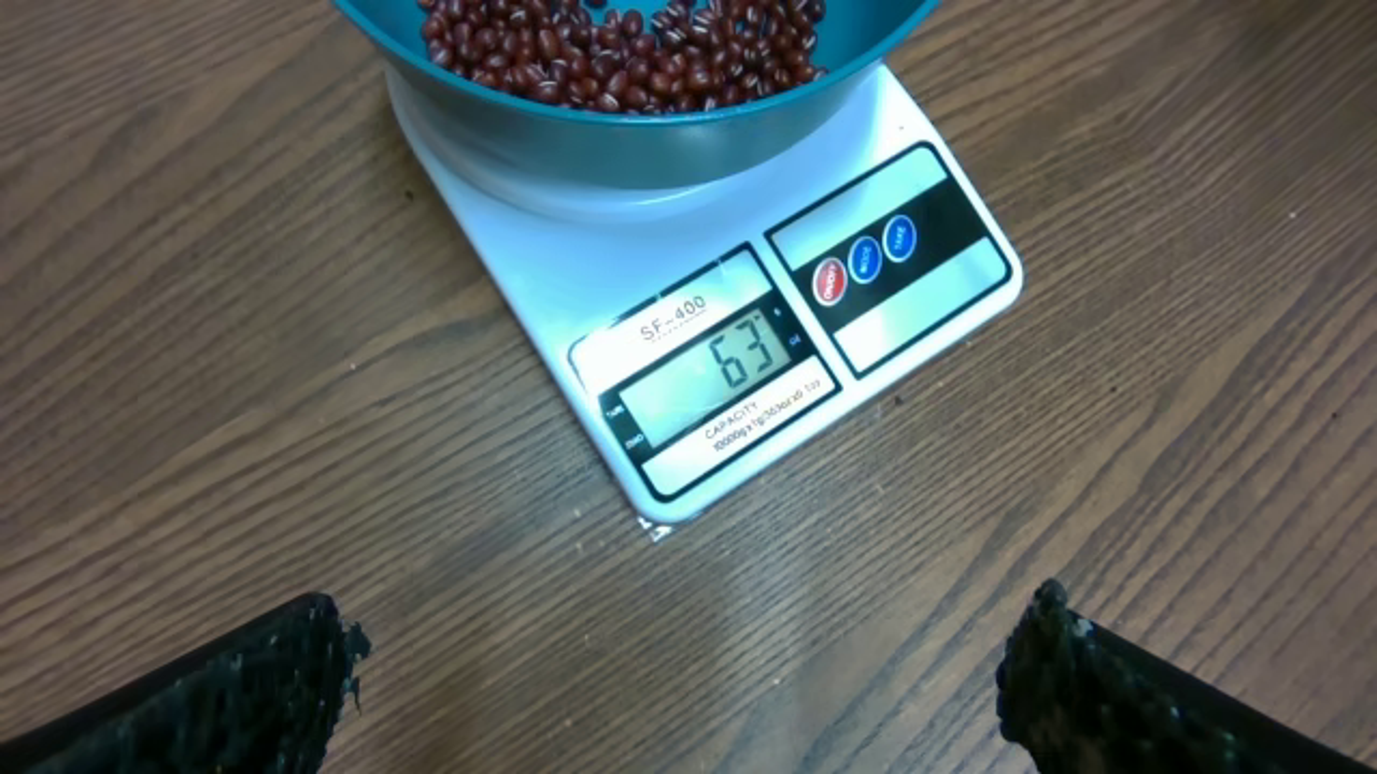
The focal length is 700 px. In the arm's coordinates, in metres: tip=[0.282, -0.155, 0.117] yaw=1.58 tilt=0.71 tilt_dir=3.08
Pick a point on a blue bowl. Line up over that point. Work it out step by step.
Blue bowl: pixel (625, 151)
Spot straight below the gripper: (664, 599)
Error right in the image ~ -0.013 m
Error up in the image ~ 0.099 m
Image right, in the arm's axes = (cos(yaw), sin(yaw)) = (cos(1.58), sin(1.58)) = (-0.009, 1.000)
Image up, in the arm's axes = (-sin(yaw), cos(yaw)) = (-1.000, -0.009)
Move = error right * image right + error up * image up = -0.013 * (-0.009, 1.000) + 0.099 * (-1.000, -0.009) = (-0.099, -0.014) m
New position = tip + move = (0.282, -0.155) + (-0.099, -0.014) = (0.183, -0.169) m
Distance to move = sqrt((-0.099)**2 + (-0.014)**2) = 0.100 m
Lined up to begin with (within 0.02 m)? 0.100 >= 0.02, so no
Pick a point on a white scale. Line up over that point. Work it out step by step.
White scale: pixel (728, 302)
Spot straight below the gripper: (664, 599)
Error right in the image ~ 0.018 m
Error up in the image ~ 0.091 m
Image right, in the arm's axes = (cos(yaw), sin(yaw)) = (cos(1.58), sin(1.58)) = (-0.009, 1.000)
Image up, in the arm's axes = (-sin(yaw), cos(yaw)) = (-1.000, -0.009)
Move = error right * image right + error up * image up = 0.018 * (-0.009, 1.000) + 0.091 * (-1.000, -0.009) = (-0.091, 0.017) m
New position = tip + move = (0.282, -0.155) + (-0.091, 0.017) = (0.191, -0.138) m
Distance to move = sqrt((-0.091)**2 + 0.017**2) = 0.093 m
Lined up to begin with (within 0.02 m)? 0.093 >= 0.02, so no
